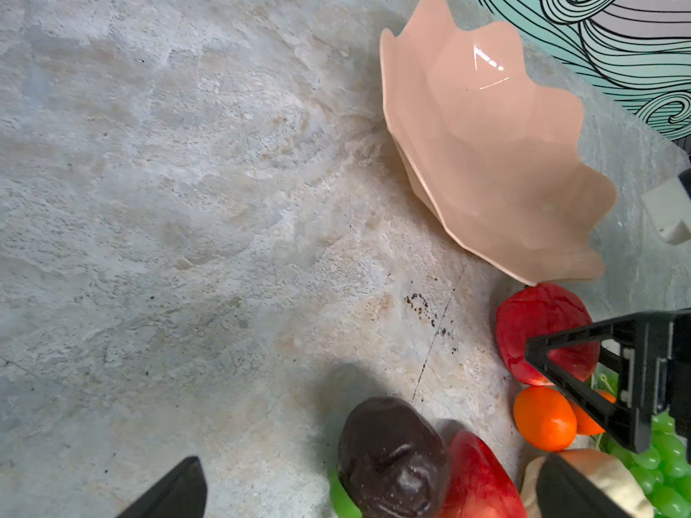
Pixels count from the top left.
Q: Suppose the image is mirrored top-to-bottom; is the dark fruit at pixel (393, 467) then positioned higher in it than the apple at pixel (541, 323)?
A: Yes.
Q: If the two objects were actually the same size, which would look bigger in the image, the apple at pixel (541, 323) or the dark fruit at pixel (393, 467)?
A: The dark fruit.
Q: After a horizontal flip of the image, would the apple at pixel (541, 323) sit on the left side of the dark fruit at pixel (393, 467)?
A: Yes.
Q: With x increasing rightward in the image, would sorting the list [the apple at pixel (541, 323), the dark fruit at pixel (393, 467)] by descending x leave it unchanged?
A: Yes.
